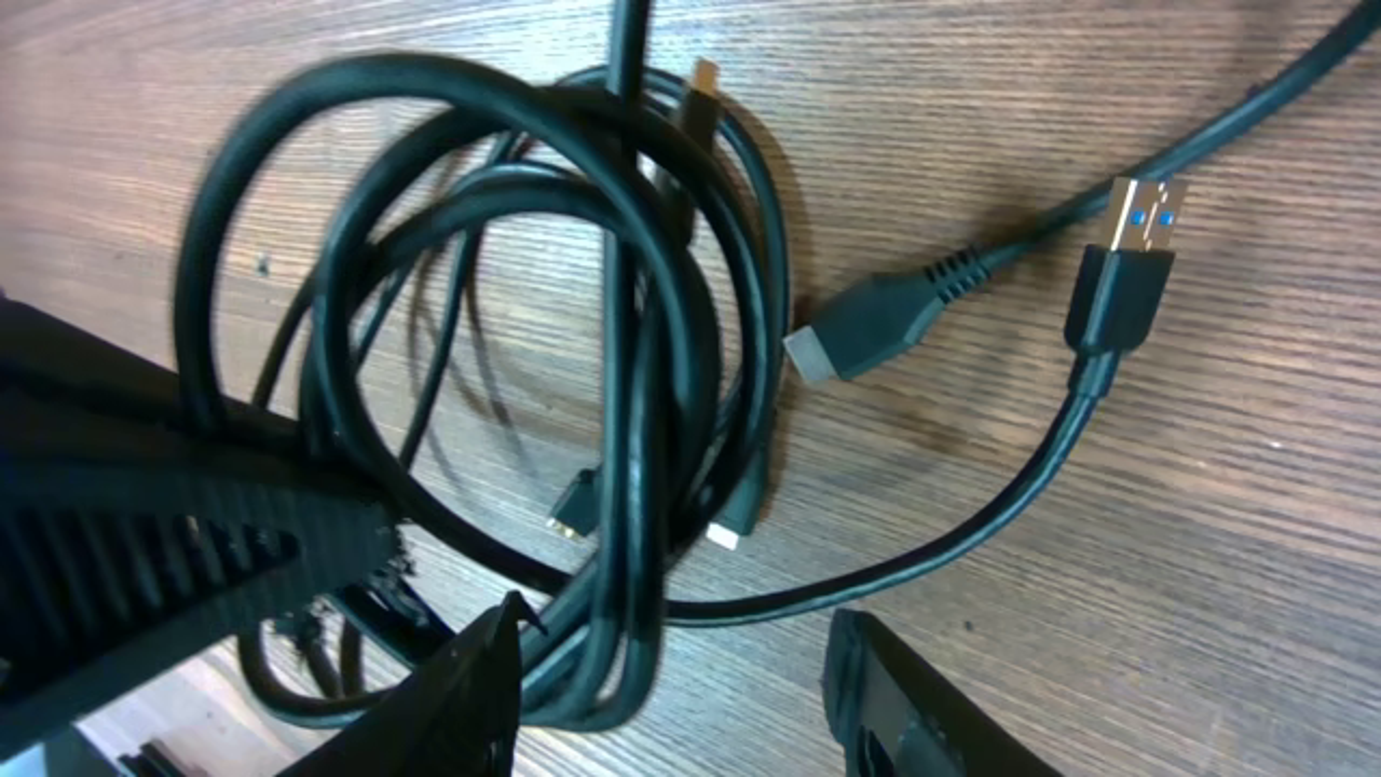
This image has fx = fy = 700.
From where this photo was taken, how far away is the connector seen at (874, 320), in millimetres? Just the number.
169
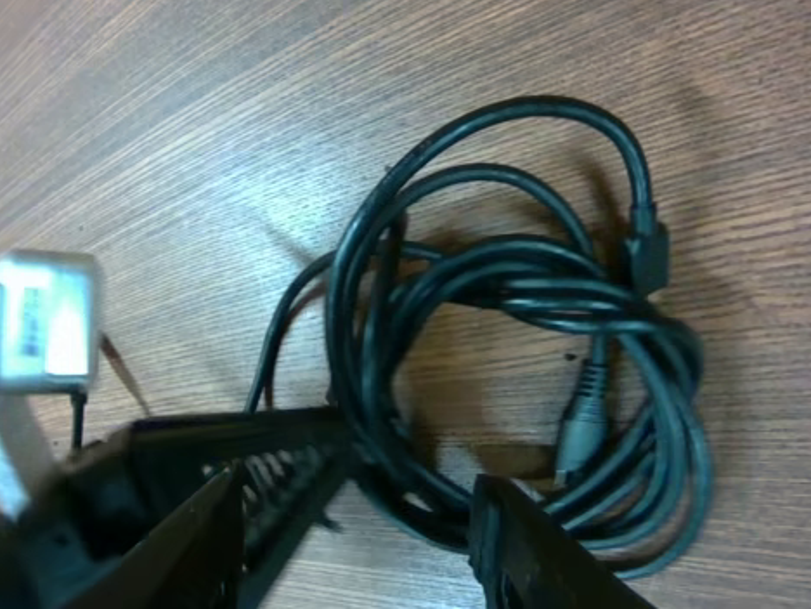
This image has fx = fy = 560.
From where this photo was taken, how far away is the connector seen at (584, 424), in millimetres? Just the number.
183
